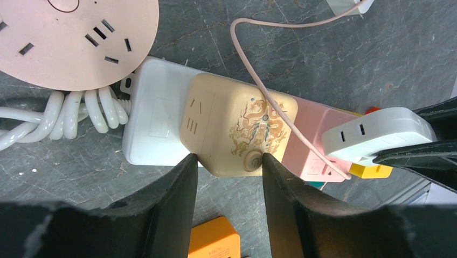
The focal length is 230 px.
A puck slides from the white adapter at pixel (x=390, y=128) horizontally toward the left border of the image. Will it go over the image's central vertical line?
A: no B: yes
B
Which way, left or right, should you tell someone standing in front of the camera and facing it to turn so the white adapter at pixel (x=390, y=128) is straight ahead?
A: left B: right
A
